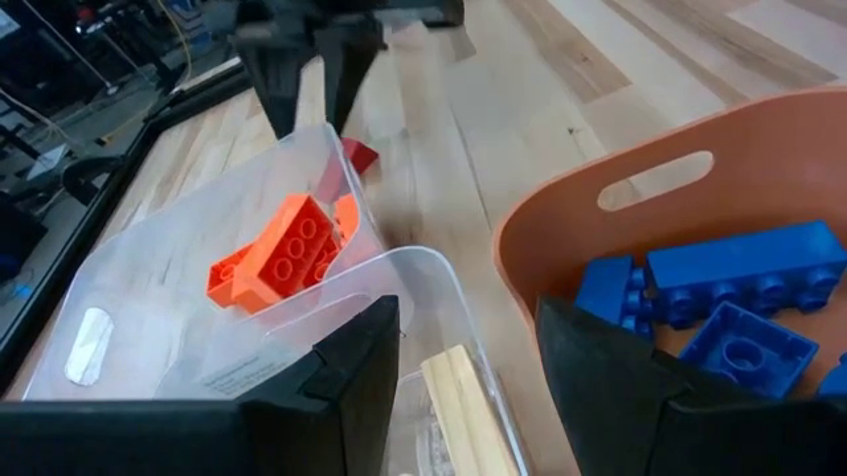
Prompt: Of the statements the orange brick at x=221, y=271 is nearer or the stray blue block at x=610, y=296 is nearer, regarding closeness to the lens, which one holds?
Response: the stray blue block is nearer

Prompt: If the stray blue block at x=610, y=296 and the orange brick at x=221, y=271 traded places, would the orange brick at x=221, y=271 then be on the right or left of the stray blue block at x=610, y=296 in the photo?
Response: right

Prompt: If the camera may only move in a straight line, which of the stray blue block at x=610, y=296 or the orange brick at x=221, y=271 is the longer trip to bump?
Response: the orange brick

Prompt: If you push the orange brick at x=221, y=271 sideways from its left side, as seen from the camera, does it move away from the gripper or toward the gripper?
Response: toward the gripper

